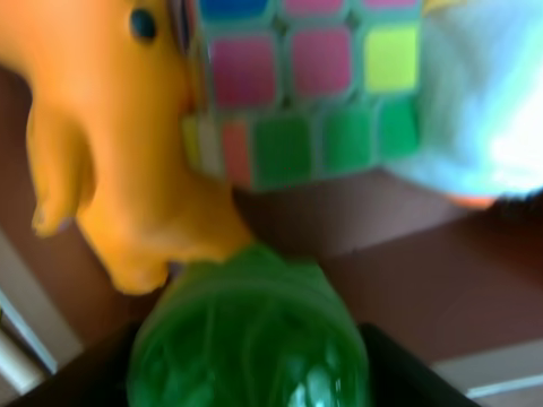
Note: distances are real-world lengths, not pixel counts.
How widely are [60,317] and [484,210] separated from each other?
19.0 centimetres

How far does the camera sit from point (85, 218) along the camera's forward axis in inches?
4.67

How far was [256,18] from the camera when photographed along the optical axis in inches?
3.12

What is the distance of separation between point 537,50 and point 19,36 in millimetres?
135

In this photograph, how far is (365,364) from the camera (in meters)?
0.080

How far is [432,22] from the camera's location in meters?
0.090

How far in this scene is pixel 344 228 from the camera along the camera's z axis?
7.49 inches

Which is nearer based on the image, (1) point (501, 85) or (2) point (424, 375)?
(2) point (424, 375)

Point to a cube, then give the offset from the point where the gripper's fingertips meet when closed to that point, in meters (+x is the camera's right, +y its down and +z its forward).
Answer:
[307, 91], offset (0.014, -0.060, -0.010)

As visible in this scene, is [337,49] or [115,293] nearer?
[337,49]

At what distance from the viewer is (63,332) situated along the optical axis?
0.385 feet

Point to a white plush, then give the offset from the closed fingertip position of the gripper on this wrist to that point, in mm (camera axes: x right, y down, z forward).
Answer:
(522, 91), offset (65, -60, -7)

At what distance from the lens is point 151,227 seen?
11.7 centimetres

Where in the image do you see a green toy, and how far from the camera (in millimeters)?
(244,329), 72 millimeters

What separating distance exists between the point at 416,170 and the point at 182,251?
0.256 ft

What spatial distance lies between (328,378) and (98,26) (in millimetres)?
106

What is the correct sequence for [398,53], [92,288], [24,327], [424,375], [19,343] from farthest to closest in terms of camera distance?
[19,343] → [92,288] → [24,327] → [398,53] → [424,375]

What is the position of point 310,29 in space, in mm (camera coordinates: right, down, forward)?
(9, -38, 82)

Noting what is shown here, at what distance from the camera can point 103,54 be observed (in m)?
0.102

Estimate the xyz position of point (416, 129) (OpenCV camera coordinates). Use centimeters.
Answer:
(3.7, -1.9, 9.6)

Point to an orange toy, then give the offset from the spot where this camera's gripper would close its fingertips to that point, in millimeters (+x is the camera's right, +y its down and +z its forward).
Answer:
(115,148), offset (-41, -51, 14)
